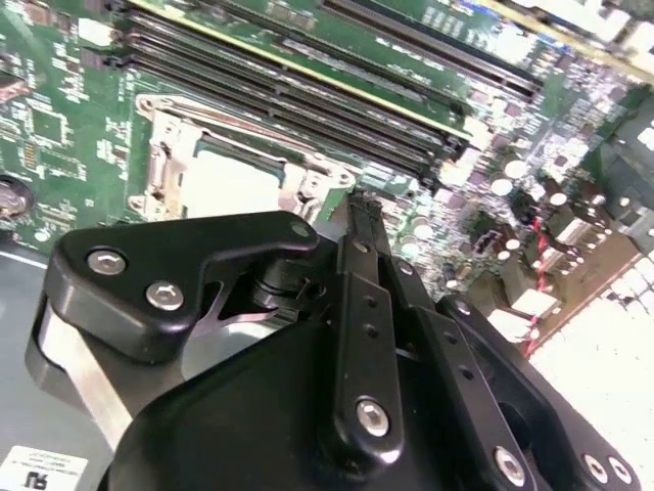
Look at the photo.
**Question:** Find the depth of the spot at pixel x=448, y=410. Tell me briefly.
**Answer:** Looks like 0.074 m.

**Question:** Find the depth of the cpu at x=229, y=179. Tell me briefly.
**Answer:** Looks like 0.190 m.

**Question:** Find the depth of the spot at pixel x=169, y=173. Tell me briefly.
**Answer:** Looks like 0.192 m.

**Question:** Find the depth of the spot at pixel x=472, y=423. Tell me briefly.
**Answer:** Looks like 0.069 m.

